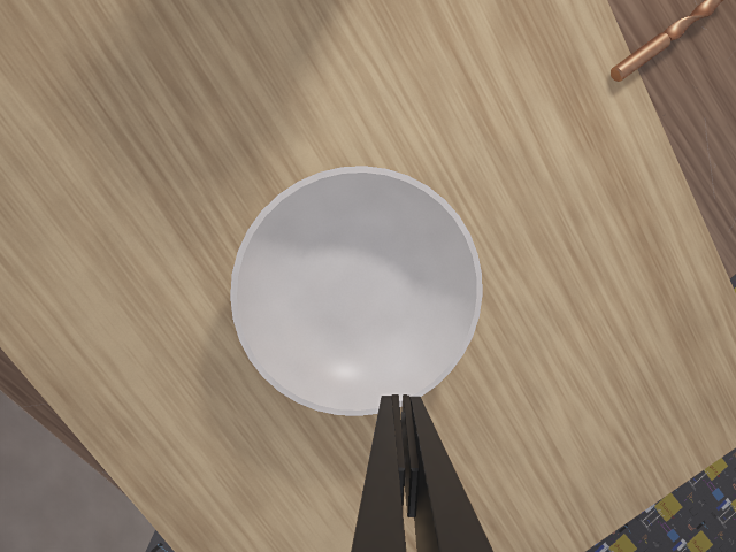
- depth of the bowl located at (355,290): 0.255 m
- line length the bowl located at (355,290) to pixel (154,242): 0.110 m
- range pixel (96,146) to pixel (435,247): 0.181 m
- distance camera to pixel (96,146): 0.229 m
